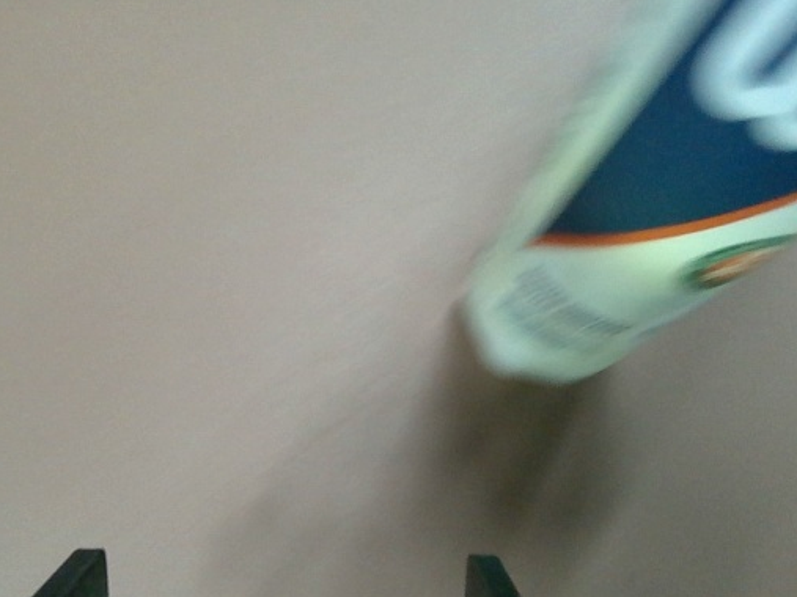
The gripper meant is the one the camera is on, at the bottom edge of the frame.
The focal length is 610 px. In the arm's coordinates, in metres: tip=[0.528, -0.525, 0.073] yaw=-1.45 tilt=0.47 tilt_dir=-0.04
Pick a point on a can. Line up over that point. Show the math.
Can: at (651, 212)
Spot straight below the gripper: (285, 593)
Offset right in the image ≈ 0.098 m
Offset up in the image ≈ 0.093 m
Image right, in the arm's axes = (cos(yaw), sin(yaw)) = (cos(-1.45), sin(-1.45)) = (0.121, -0.993)
Image up, in the arm's axes = (-sin(yaw), cos(yaw)) = (0.993, 0.121)
Move = offset right × image right + offset up × image up = 0.098 × (0.121, -0.993) + 0.093 × (0.993, 0.121) = (0.104, -0.086) m
New position = tip + move = (0.528, -0.525) + (0.104, -0.086) = (0.632, -0.611) m
Length of the move = √(0.104² + (-0.086)²) = 0.135 m
Lined up to begin with (within 0.02 m)? 0.135 ≥ 0.02, so no
